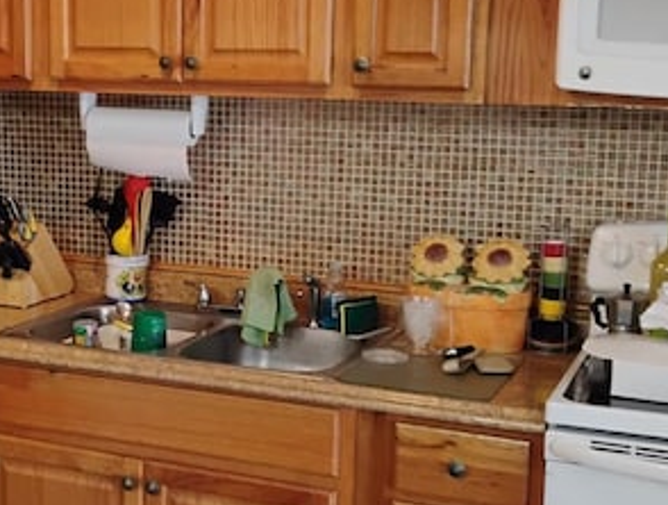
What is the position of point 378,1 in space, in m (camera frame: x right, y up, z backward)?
(0.09, 0.50, -2.55)

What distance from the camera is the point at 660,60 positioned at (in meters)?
2.36

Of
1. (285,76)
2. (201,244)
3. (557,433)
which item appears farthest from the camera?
(201,244)

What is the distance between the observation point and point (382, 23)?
2.56 meters

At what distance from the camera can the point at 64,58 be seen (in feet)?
9.23

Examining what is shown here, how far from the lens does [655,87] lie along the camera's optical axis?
7.78 feet

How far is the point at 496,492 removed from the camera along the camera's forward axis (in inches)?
91.7

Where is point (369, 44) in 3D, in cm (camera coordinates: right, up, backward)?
(7, 42, -257)

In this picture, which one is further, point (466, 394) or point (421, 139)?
point (421, 139)

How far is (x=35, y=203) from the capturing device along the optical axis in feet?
10.7

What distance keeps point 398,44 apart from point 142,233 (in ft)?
2.81

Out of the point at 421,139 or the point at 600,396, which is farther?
the point at 421,139

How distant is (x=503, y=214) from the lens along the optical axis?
285 centimetres

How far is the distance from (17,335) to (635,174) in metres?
1.35

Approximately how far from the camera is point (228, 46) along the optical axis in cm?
268

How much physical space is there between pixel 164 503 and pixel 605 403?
0.91m

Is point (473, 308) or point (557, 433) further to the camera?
point (473, 308)

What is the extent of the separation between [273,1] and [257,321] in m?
0.69

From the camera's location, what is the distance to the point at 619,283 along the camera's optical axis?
2.67 meters

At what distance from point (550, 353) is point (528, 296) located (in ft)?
0.41

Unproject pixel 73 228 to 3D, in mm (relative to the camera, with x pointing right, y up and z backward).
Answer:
(-668, 61, -3227)

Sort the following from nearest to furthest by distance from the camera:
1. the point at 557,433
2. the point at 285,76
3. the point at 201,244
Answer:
the point at 557,433
the point at 285,76
the point at 201,244

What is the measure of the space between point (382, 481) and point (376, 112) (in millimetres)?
892
